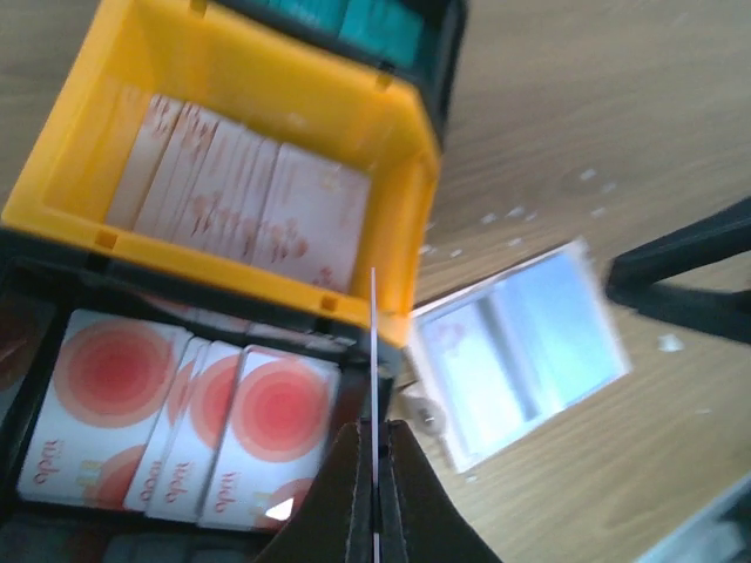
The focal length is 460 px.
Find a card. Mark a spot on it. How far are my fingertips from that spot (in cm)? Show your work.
Where the fingertips would meet: pixel (377, 451), depth ≈ 9.5 cm
Card: pixel (115, 366), depth ≈ 22.7 cm
Forward = object depth − fingertip depth = 22.7 − 9.5 = 13.2 cm
Right of the fingertips ≈ -12.9 cm
Down from the fingertips ≈ 0.6 cm
Distance = √(forward² + right² + down²) = √(13.2² + (-12.9)² + 0.6²) = 18.5 cm
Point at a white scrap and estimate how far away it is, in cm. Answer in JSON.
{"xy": [671, 345], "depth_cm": 36.3}
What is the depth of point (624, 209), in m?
0.37
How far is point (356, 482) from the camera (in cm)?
6.8
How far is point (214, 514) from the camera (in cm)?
22.8
